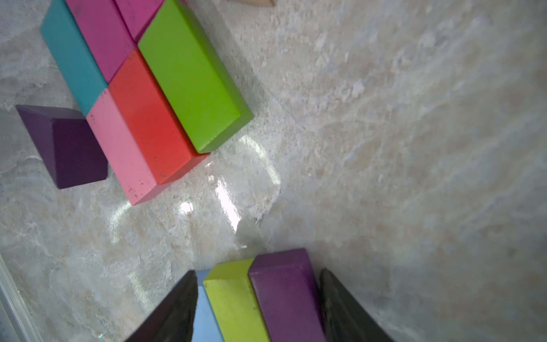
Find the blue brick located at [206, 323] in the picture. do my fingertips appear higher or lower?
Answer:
higher
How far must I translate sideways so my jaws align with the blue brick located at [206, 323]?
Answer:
left: 1.3 in
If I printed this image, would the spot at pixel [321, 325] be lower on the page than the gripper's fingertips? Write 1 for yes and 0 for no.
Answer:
1
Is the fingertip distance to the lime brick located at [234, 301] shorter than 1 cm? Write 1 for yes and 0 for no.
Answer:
0
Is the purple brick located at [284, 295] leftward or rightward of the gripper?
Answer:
right
